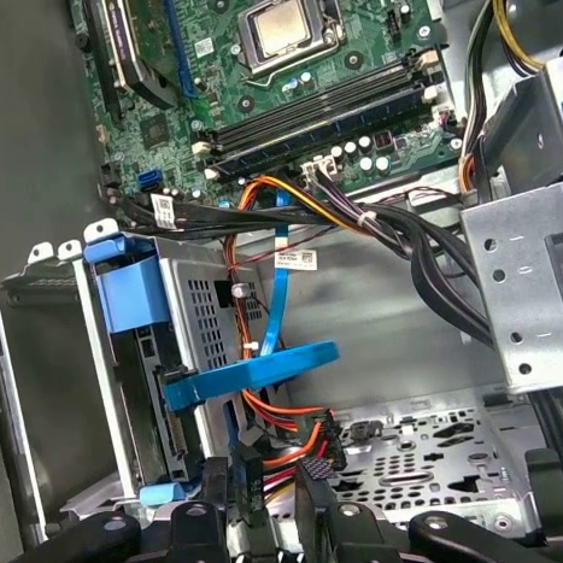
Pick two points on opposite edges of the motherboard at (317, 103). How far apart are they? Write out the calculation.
Real span ≈ 25.8 cm
Endpoints: (93, 103), (450, 103)
Apparent span = 450 - 93 = 357 px
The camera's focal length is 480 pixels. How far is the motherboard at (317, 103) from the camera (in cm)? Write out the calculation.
Distance from the camera = focal length · real span / apparent span = 480 · 25.8 / 357 = 34.7 cm
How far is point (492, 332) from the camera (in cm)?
15.3
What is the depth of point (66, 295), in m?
0.295
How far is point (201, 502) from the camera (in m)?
0.117
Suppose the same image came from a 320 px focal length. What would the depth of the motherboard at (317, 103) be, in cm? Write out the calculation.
Distance from the camera = focal length · real span / apparent span = 320 · 25.8 / 357 = 23.1 cm
